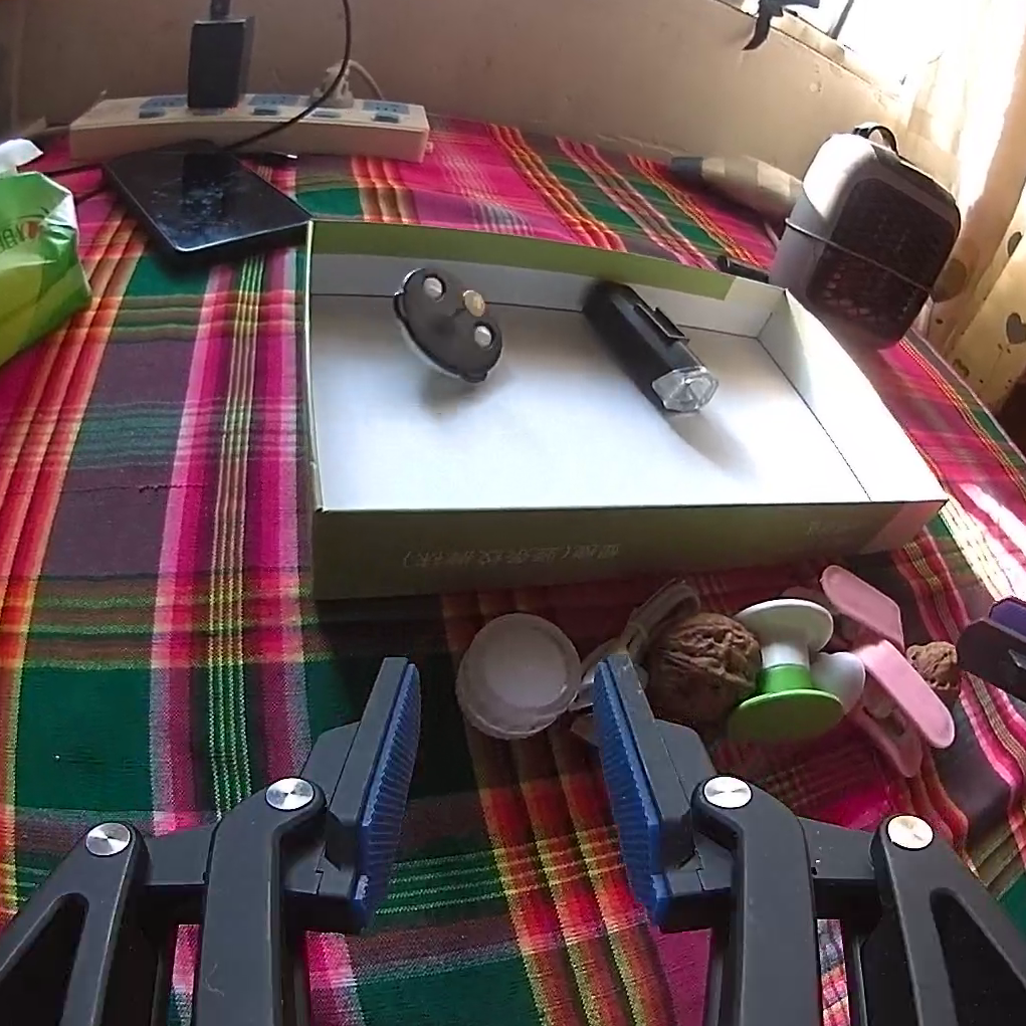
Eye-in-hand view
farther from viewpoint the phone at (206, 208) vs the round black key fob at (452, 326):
The phone.
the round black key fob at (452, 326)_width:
4.4 centimetres.
